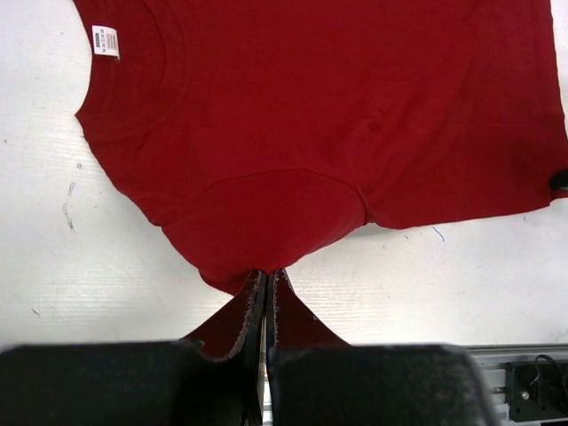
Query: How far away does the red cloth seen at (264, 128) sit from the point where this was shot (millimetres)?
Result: 362 mm
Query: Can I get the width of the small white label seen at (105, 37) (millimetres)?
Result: 21 mm
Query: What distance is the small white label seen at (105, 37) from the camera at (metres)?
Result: 0.324 m
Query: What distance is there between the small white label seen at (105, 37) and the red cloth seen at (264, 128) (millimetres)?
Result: 172 mm
